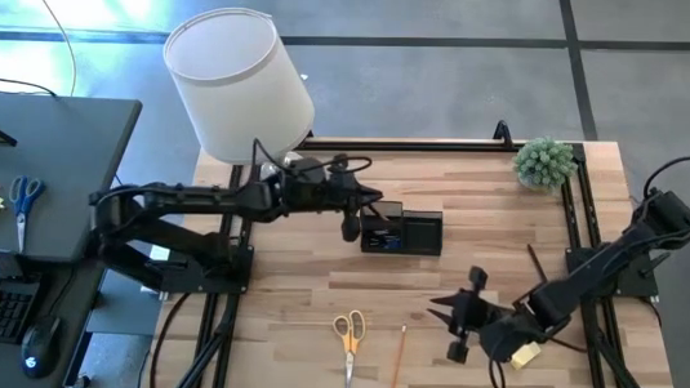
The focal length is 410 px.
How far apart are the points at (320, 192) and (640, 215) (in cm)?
58.4
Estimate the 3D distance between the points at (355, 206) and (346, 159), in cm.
11.1
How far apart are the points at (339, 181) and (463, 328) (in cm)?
36.4
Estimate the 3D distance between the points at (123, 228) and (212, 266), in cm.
25.9
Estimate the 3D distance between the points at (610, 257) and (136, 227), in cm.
77.7
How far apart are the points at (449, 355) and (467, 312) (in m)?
0.093
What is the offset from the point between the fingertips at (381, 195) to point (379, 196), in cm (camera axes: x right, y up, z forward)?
-0.2, -0.3, -1.1
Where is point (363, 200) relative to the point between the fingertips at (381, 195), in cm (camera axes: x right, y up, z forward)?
-3.7, -1.3, -4.2
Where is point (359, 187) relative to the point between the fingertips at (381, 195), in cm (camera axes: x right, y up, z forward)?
-4.6, 1.5, -3.7
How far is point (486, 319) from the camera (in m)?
0.739
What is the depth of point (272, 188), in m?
0.814
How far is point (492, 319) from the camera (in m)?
0.734
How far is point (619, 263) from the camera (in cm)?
65.1
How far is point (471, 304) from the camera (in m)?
0.715
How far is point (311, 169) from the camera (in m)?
0.771
